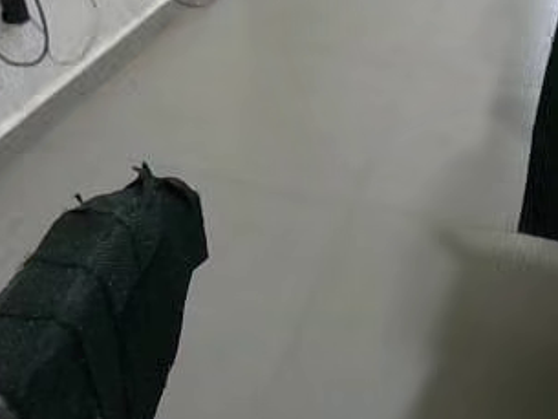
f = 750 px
The estimated depth of point <121, 332> from the camera is 8 centimetres.
From the viewpoint of this photo, point <4, 341> is 7 centimetres away.
Between point <64, 81> and point <83, 315>, the one lying at greater depth is point <64, 81>.
From the viewpoint of this photo, point <53, 376> is 7 centimetres away.
The photo places point <81, 365> at a depth of 7 centimetres.
The direct distance between point <83, 315> and point <64, 81> works out to 161 centimetres.
The camera depth at point <72, 357> is 7 centimetres.
